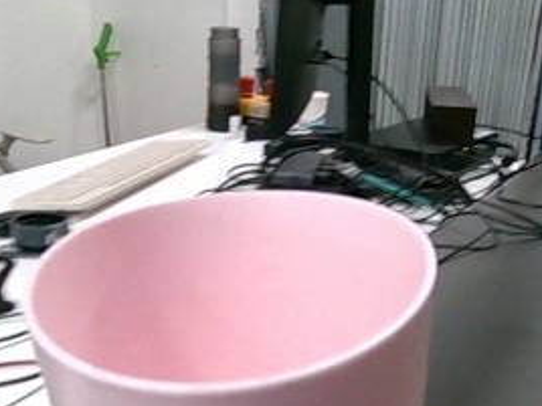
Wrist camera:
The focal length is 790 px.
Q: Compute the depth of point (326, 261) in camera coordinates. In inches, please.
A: The depth is 5.8 in.
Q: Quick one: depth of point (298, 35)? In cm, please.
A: About 102.9 cm from the camera.
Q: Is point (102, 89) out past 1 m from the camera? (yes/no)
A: Yes
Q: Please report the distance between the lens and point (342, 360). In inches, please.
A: It's about 3.9 in away.
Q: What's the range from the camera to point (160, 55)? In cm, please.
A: Its depth is about 267.4 cm.
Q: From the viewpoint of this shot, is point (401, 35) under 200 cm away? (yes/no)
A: No
